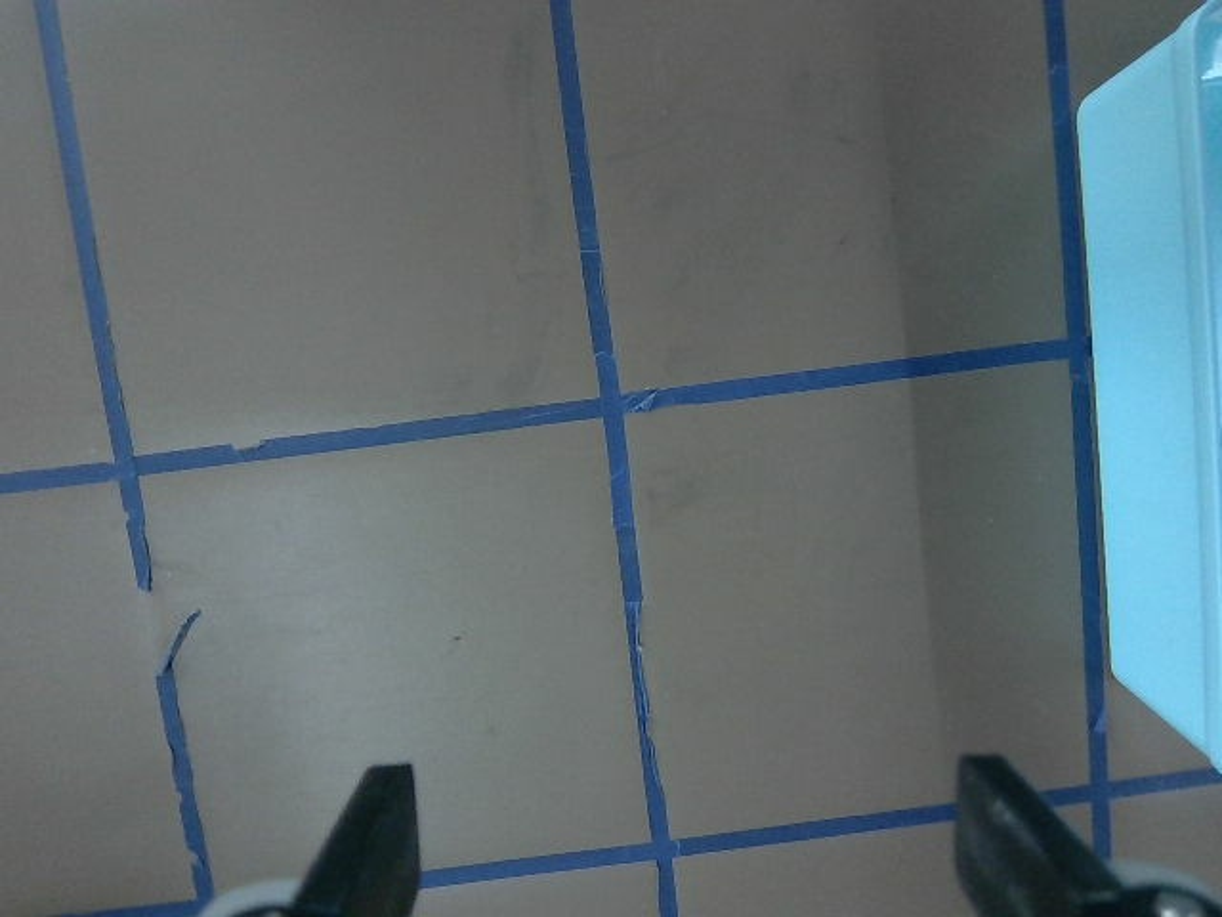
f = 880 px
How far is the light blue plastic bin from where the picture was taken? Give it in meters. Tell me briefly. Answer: That's 0.38 meters.
